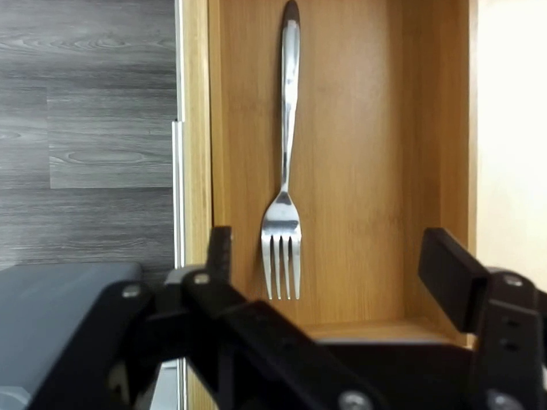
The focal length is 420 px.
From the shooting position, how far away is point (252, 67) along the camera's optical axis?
27.8 cm

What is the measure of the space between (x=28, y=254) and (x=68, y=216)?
0.12 metres

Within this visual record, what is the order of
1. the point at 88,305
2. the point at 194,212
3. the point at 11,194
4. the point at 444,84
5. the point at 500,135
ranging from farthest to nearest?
the point at 11,194 > the point at 88,305 > the point at 500,135 > the point at 444,84 > the point at 194,212

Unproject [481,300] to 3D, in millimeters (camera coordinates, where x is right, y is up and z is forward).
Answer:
(62, -29, 130)

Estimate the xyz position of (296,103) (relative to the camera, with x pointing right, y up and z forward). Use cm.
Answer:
(1.5, 6.8, 28.4)

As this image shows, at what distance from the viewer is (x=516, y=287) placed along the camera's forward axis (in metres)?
0.12

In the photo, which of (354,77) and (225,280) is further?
(354,77)

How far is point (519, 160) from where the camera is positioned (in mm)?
325

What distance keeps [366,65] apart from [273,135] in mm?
80

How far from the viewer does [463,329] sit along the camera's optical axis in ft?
0.45

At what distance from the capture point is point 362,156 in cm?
29.4

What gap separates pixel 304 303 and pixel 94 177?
0.80 m

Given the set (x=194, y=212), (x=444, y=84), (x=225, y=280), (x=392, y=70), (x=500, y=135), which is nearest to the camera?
(x=225, y=280)

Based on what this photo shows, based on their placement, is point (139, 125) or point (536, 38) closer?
point (536, 38)

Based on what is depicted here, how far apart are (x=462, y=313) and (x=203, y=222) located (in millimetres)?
122

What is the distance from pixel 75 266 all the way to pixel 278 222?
77.8 centimetres

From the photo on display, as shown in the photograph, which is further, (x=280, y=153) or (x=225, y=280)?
(x=280, y=153)

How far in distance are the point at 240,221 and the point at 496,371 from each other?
21.3 cm

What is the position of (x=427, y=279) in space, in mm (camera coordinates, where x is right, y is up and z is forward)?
(58, -28, 163)

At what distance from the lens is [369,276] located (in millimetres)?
299

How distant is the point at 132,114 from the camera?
0.95 meters

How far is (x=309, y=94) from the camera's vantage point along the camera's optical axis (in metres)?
0.28

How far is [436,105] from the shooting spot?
0.28m
